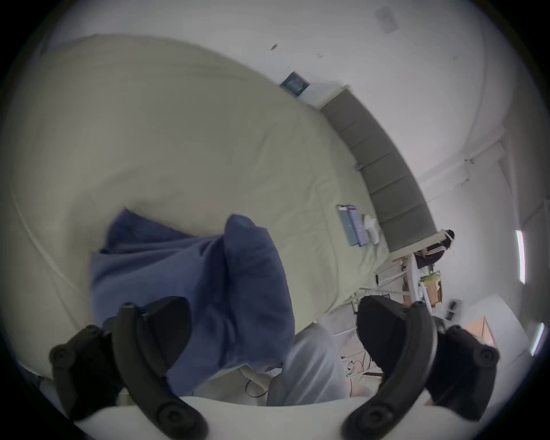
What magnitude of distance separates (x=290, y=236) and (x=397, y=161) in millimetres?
805

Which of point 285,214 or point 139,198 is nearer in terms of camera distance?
point 139,198

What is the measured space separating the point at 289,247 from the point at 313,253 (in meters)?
0.077

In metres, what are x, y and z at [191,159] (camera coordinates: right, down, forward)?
(-0.151, -0.111, 0.256)

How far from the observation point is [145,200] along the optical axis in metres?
0.175

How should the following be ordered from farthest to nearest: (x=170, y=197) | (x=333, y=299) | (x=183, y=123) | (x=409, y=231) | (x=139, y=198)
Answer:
(x=409, y=231) > (x=333, y=299) > (x=183, y=123) > (x=170, y=197) > (x=139, y=198)

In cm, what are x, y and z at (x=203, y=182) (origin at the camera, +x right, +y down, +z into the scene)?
(-12.2, -6.5, 25.6)

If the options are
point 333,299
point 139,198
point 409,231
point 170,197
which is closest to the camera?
point 139,198

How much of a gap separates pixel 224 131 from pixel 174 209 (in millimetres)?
252

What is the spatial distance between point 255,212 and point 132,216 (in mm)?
215

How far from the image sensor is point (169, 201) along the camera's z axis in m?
0.202

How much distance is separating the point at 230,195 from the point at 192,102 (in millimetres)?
296

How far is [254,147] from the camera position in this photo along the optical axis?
16.06 inches

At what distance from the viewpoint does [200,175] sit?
25.7cm

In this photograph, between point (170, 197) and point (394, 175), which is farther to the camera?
point (394, 175)

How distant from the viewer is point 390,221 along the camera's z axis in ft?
2.323

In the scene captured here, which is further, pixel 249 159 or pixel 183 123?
pixel 249 159

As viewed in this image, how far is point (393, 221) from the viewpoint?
69.7cm

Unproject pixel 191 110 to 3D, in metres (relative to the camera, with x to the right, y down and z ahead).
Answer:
(-0.202, -0.264, 0.299)

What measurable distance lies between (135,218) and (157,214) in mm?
33

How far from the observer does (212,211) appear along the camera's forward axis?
248mm

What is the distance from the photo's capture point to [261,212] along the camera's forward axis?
0.324m

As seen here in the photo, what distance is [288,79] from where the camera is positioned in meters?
0.865
